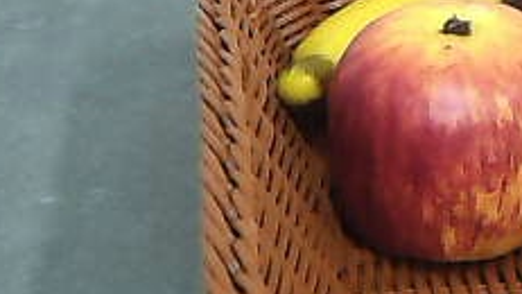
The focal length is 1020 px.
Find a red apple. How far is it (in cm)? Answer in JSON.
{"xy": [453, 98], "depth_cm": 26.7}
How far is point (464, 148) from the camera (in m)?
0.267
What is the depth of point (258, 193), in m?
0.262
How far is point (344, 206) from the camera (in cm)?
30.8
